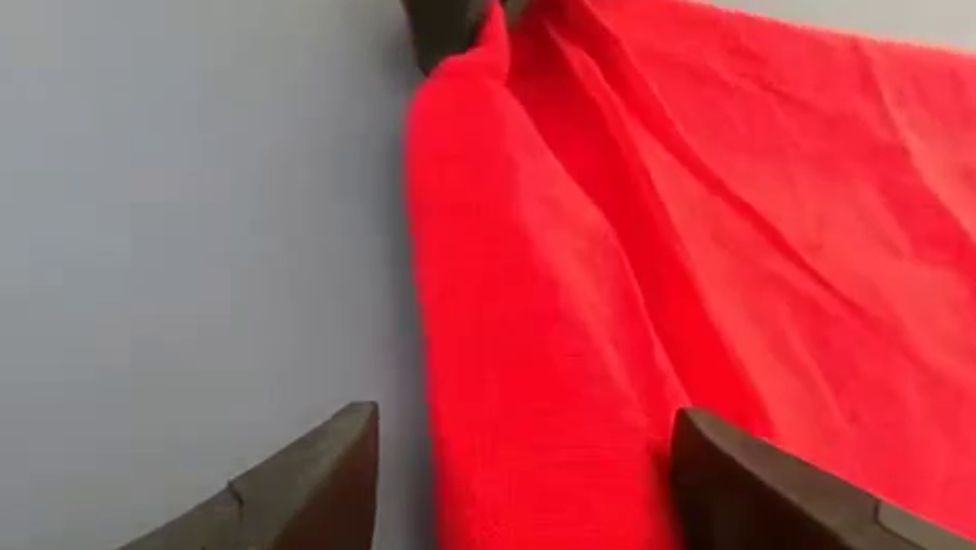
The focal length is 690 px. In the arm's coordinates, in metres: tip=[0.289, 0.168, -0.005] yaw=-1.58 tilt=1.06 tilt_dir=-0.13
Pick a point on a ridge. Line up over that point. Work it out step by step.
Ridge: pixel (527, 416)
Spot straight below the gripper: (528, 436)
Offset right in the image ≈ 0.000 m
Offset up in the image ≈ 0.004 m
Image right, in the arm's axes = (cos(yaw), sin(yaw)) = (cos(-1.58), sin(-1.58)) = (-0.009, -1.000)
Image up, in the arm's axes = (-sin(yaw), cos(yaw)) = (1.000, -0.009)
Move = offset right × image right + offset up × image up = 0.000 × (-0.009, -1.000) + 0.004 × (1.000, -0.009) = (0.004, 0.000) m
Goal = tip + move = (0.289, 0.168) + (0.004, 0.000) = (0.293, 0.168) m
Distance to move = √(0.004² + 0.000²) = 0.004 m
Lined up before the move (within 0.02 m)? 0.004 < 0.02, so yes
